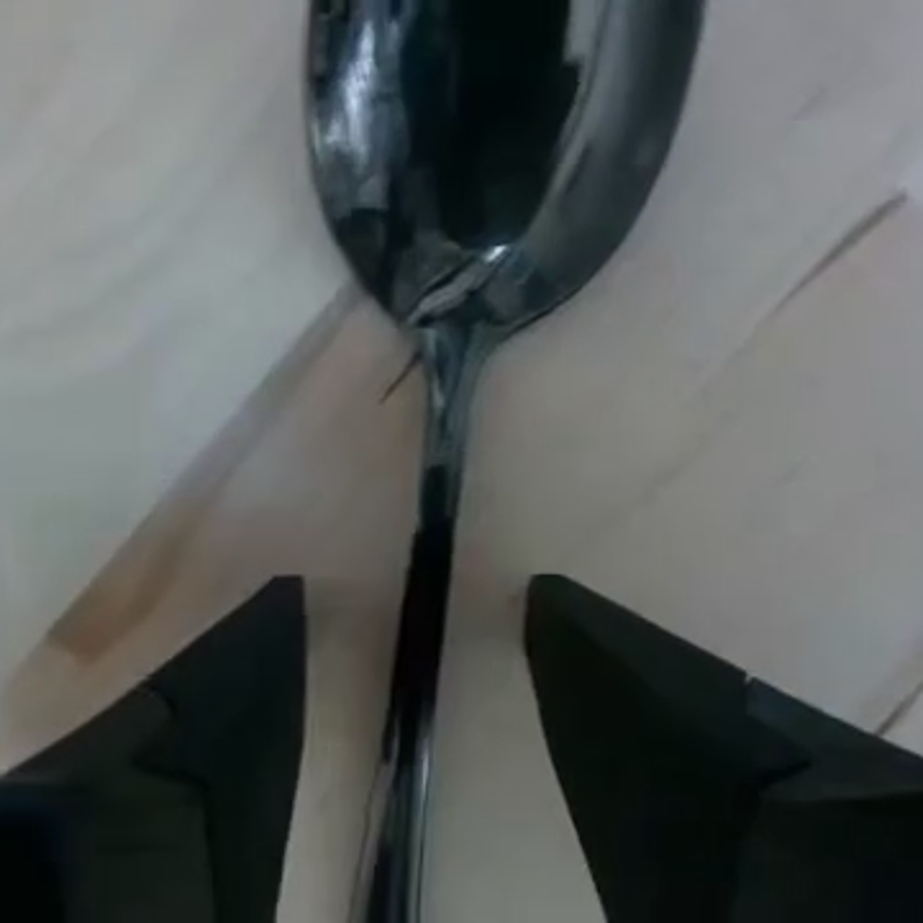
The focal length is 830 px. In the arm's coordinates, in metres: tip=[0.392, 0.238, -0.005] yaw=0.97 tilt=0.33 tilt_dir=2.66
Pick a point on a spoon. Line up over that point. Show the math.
Spoon: pixel (493, 103)
Where the gripper would land: (421, 614)
Error right in the image ≈ 0.007 m
Error up in the image ≈ 0.059 m
Image right, in the arm's axes = (cos(yaw), sin(yaw)) = (cos(0.97), sin(0.97)) = (0.565, 0.825)
Image up, in the arm's axes = (-sin(yaw), cos(yaw)) = (-0.825, 0.565)
Move = error right · image right + error up · image up = 0.007 · (0.565, 0.825) + 0.059 · (-0.825, 0.565) = (-0.045, 0.039) m
Goal = tip + move = (0.392, 0.238) + (-0.045, 0.039) = (0.347, 0.277) m
Distance to move = √((-0.045)² + 0.039²) = 0.060 m
Already lined up (within 0.02 m)? 0.060 ≥ 0.02, so no
